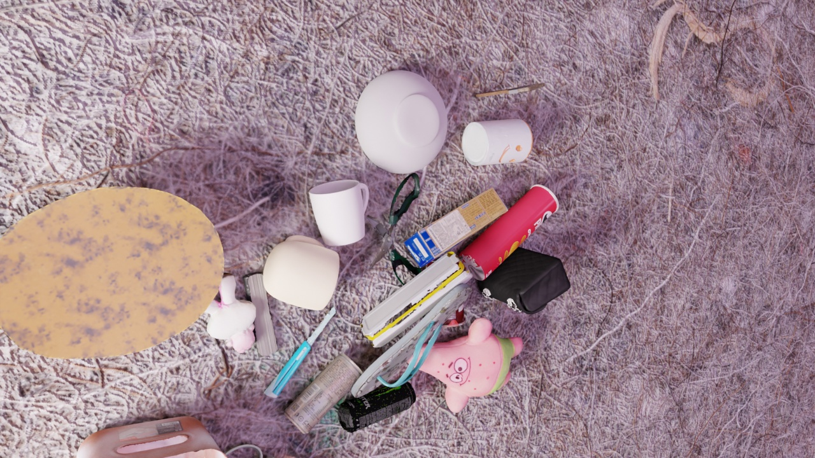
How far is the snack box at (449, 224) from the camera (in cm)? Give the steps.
Opposite edges: (408, 258), (500, 197)
Actual span ≈ 19.8 cm
Span in the image = √((500 - 408)² + (258 - 197)²) = 110 px
Focal length ≈ 580 px
Distance from the camera = focal length × actual span / span in the image = 580 × 19.8 / 110 = 104.4 cm
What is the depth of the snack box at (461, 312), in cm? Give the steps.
Opposite edges: (459, 264), (460, 325)
Actual span ≈ 11.1 cm
Span in the image = √((460 - 459)² + (325 - 264)²) = 61 px
Distance from the camera = focal length × actual span / span in the image = 580 × 11.1 / 61 = 105.5 cm
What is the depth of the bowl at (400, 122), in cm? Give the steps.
Opposite edges: (400, 70), (400, 174)
Actual span ≈ 17.6 cm
Span in the image = 174 - 70 = 104 px
Distance from the camera = focal length × actual span / span in the image = 580 × 17.6 / 104 = 98.2 cm
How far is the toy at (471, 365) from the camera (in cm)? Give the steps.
Opposite edges: (441, 382), (518, 337)
Actual span ≈ 16.7 cm
Span in the image = √((518 - 441)² + (382 - 337)²) = 89 px
Distance from the camera = focal length × actual span / span in the image = 580 × 16.7 / 89 = 108.8 cm
